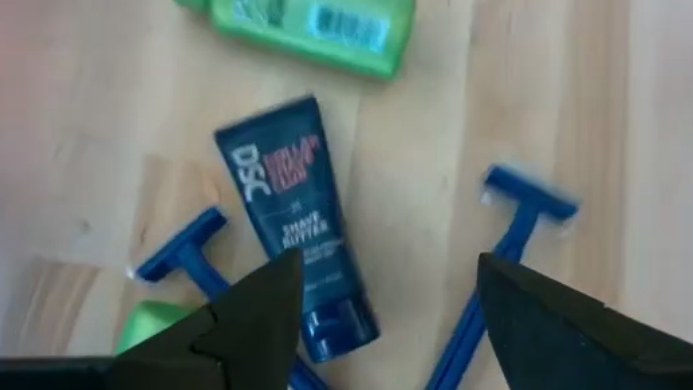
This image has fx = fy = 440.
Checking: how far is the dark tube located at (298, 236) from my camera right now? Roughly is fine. 17 cm
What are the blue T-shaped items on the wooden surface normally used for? Shaving hair.
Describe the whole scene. Several toiletries lie on a light wooden surface, seen from above with the dark gripper fingers at the bottom. A dark blue tube lies between two blue razors. There is a green bottle with a barcode at the top, and part of another green item shows at the lower left.
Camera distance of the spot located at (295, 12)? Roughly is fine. 17 cm
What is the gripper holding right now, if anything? Nothing that can be seen.
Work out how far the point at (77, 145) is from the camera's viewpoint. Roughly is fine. 18 cm
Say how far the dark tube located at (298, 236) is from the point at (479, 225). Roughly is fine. 8 cm
